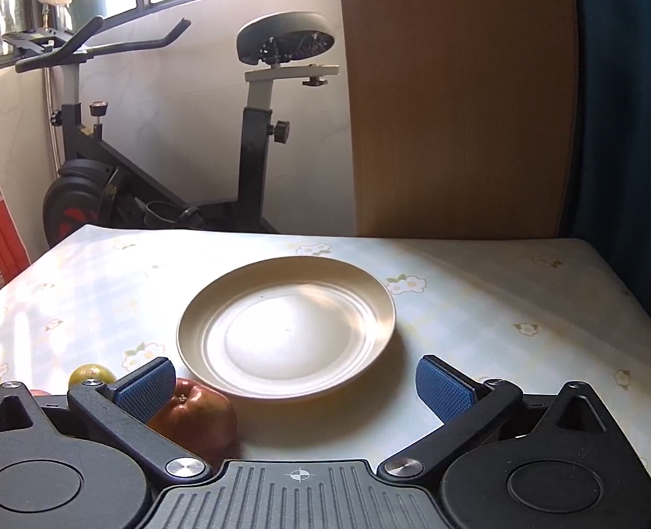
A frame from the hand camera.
| the wooden panel at (x=457, y=89) range from camera | 40 cm |
| distance from the empty cream plate at (x=286, y=327) to the wooden panel at (x=457, y=89) | 35 cm |
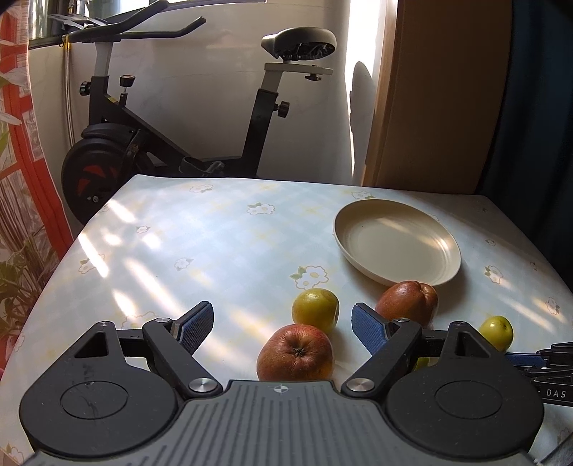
| the exercise bike at (x=118, y=143) range from camera | 74 cm |
| distance from the surface at (x=434, y=252) to the yellow-green fruit at (x=315, y=305) | 24 cm |
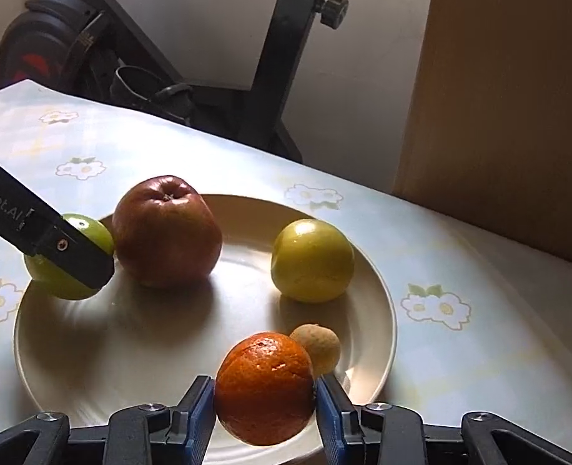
| the surface at (x=567, y=349) range from camera | 26 cm |
| distance from the orange mandarin at (x=265, y=387) to the exercise bike at (x=287, y=27) | 68 cm |
